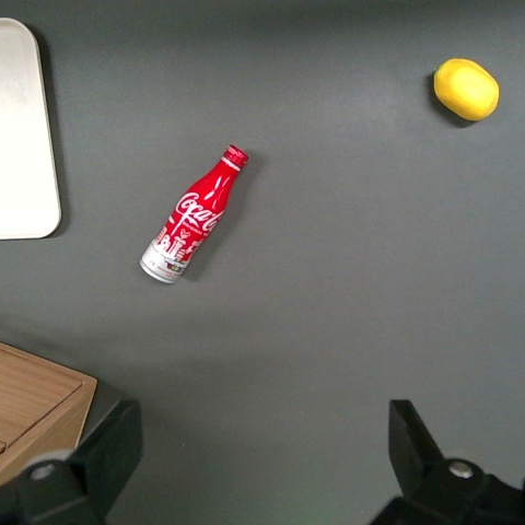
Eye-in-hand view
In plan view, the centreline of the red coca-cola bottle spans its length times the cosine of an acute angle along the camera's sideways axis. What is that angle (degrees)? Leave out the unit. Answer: 54
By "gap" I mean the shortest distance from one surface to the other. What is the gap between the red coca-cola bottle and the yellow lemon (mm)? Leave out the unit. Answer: 237
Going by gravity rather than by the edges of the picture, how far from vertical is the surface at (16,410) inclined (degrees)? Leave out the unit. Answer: 4
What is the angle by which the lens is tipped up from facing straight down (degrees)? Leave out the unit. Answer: 12
